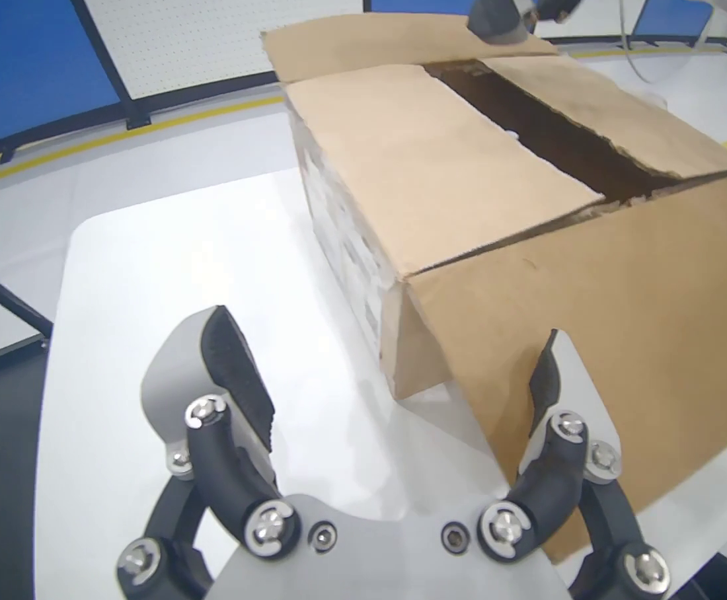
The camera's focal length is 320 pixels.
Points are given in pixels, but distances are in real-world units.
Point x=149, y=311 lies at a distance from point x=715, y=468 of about 0.549 metres.
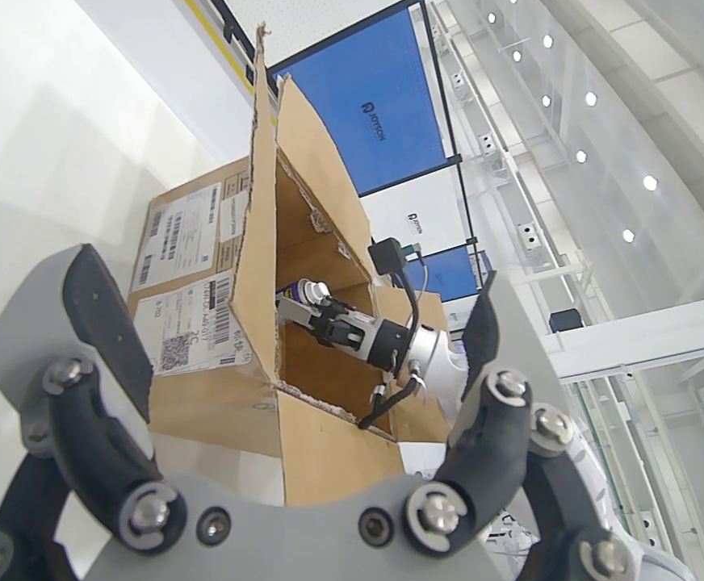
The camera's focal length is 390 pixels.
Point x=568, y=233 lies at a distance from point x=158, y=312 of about 7.798 metres.
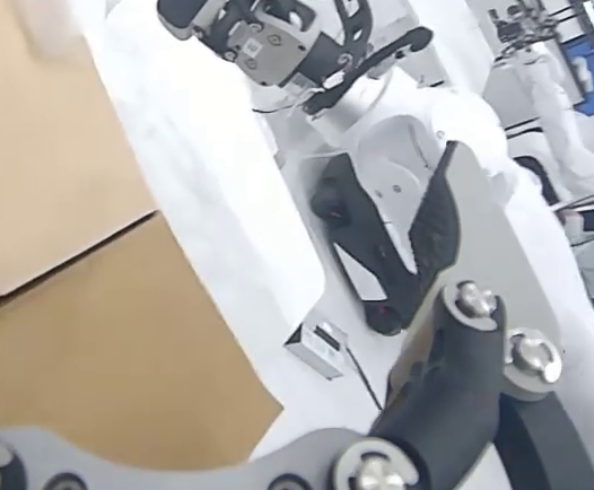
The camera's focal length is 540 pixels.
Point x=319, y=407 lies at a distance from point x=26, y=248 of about 1.674 metres.
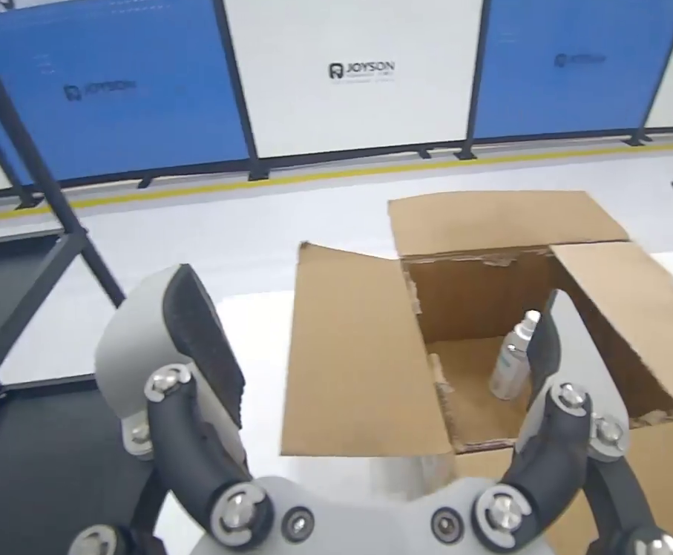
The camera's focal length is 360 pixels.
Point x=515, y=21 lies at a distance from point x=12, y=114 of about 2.512 metres.
